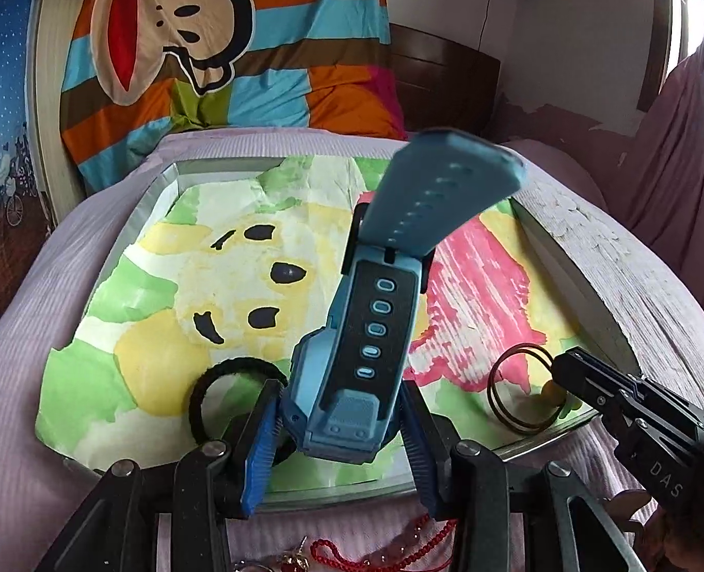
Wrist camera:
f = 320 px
What is the depth value of the point at x=377, y=307? -> 98 mm
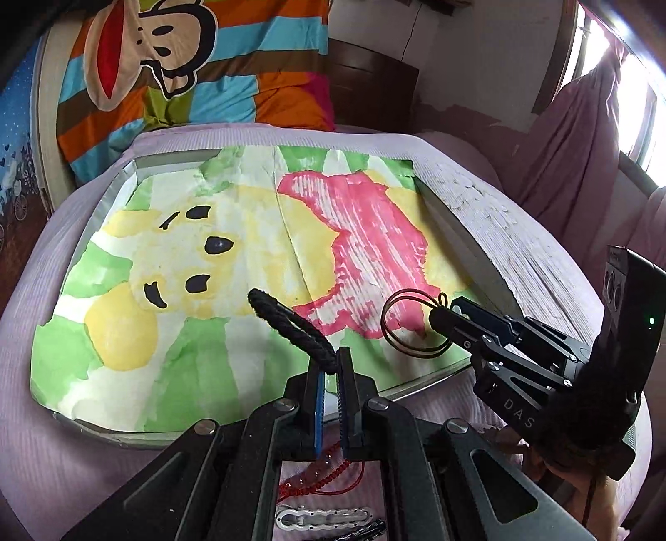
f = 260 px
What is the depth value of the point at x=437, y=404? -> 149 mm
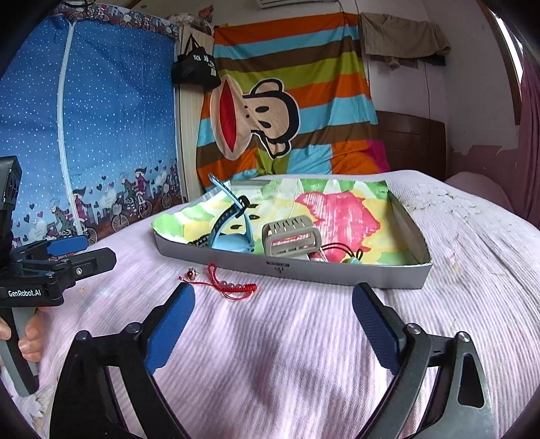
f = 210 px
What is the depth value of the point at x=311, y=156? -> 1247 mm
